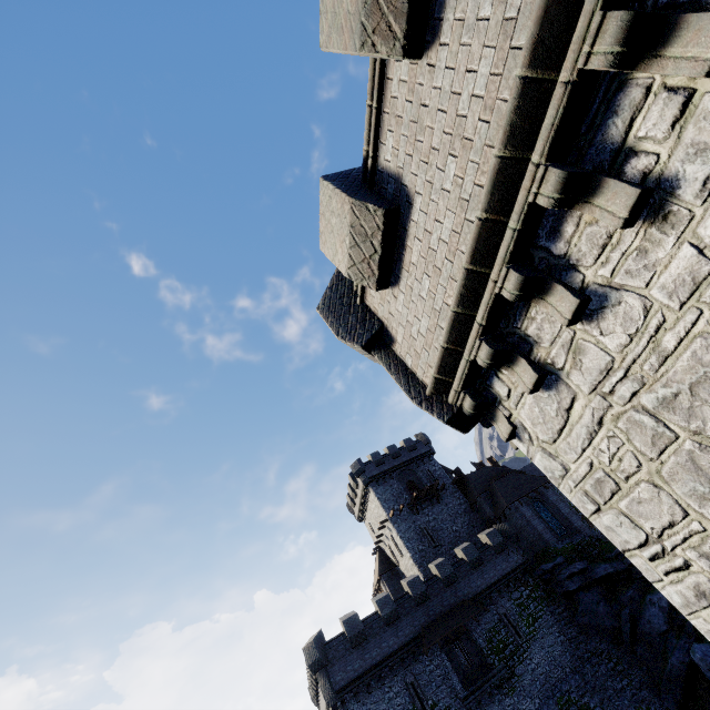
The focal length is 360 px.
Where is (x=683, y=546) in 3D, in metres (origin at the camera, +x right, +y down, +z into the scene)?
(3.05, 1.78, 3.29)

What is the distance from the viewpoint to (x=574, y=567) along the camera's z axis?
102ft

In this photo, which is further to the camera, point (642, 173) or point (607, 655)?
point (607, 655)

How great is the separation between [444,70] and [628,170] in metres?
2.22

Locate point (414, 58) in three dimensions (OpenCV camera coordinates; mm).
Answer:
(675, -3373, 4035)

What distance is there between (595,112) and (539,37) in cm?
77

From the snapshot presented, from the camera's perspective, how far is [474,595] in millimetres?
30062

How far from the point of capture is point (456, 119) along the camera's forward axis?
3.87 m

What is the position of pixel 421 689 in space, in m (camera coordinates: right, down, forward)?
(4.77, 24.19, 25.67)

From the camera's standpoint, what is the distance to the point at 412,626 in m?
28.2

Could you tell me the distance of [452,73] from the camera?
3.77 m

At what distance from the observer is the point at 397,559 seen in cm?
4134

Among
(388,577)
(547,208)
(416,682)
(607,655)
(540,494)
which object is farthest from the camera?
(388,577)

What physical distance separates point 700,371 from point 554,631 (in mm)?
36822

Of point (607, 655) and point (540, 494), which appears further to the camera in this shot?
point (540, 494)

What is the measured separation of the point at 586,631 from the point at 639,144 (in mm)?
38994

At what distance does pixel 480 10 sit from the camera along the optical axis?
330cm

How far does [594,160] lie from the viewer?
313 cm

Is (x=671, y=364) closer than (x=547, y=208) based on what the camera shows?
Yes

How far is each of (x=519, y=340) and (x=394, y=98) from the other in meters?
3.54

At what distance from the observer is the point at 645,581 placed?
98.4 feet

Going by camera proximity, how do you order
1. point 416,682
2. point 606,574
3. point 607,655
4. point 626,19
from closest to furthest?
point 626,19, point 416,682, point 607,655, point 606,574

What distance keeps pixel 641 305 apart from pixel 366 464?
44.4 metres
